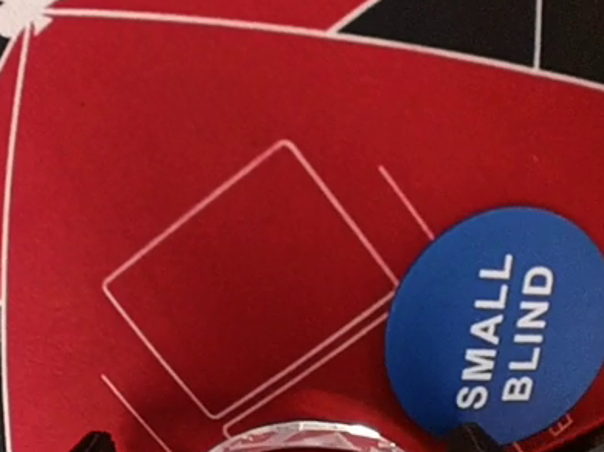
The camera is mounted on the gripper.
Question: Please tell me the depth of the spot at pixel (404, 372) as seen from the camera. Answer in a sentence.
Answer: It's 9.8cm away.

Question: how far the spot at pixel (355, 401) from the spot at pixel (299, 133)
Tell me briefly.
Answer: approx 5.3cm

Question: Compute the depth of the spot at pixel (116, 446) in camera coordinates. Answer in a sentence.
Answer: The camera is 10.2cm from the spot at pixel (116, 446).

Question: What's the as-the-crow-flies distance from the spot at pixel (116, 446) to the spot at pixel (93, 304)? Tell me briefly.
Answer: Best guess: 3.2cm.

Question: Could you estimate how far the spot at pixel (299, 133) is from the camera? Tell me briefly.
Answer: Roughly 9.5cm.

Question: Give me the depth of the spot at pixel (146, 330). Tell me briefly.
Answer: 9.9cm or so.

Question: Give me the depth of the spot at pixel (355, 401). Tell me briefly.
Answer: Estimated at 10.2cm.

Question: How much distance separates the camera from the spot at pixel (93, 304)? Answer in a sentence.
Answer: I'd estimate 9.9cm.

